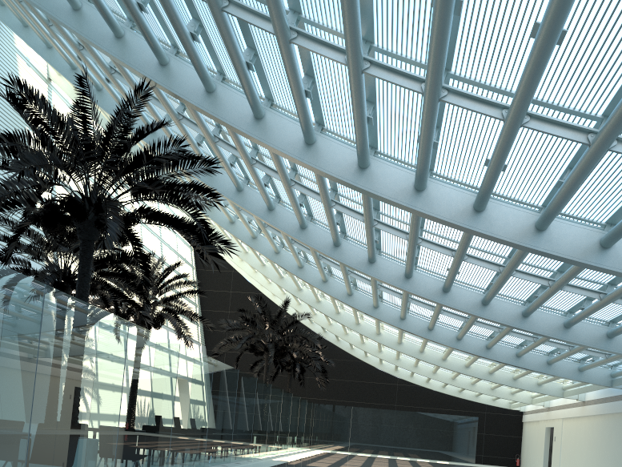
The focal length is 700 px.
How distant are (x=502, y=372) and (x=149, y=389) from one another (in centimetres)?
1919

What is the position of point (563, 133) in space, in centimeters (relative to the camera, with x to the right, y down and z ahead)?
(276, -105, 824)

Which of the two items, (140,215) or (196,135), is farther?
(196,135)

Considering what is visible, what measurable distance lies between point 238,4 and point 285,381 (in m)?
34.2

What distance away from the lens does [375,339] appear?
1136 inches

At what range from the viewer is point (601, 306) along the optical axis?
13.8m

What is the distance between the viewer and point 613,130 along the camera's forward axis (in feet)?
24.9

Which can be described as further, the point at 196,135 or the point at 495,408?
the point at 495,408

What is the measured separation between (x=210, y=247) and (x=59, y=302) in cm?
347

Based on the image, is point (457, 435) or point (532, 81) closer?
point (532, 81)

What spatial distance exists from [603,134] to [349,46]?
2834 millimetres

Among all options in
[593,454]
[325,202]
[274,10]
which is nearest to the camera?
[274,10]

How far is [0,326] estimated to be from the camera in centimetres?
752

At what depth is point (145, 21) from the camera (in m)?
11.3

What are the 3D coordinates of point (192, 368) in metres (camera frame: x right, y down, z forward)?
(-2.57, 2.89, 14.85)

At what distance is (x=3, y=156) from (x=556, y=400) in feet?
90.1

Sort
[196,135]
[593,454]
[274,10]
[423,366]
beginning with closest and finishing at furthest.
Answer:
[274,10]
[196,135]
[593,454]
[423,366]

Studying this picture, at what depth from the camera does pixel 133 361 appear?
1142 cm

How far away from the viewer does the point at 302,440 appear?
34508 mm

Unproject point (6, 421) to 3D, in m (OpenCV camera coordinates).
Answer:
(-3.47, 2.10, 7.56)

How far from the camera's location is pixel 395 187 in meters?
11.4

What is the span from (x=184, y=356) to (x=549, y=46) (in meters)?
9.78

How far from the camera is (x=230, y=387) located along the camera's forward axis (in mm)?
18397
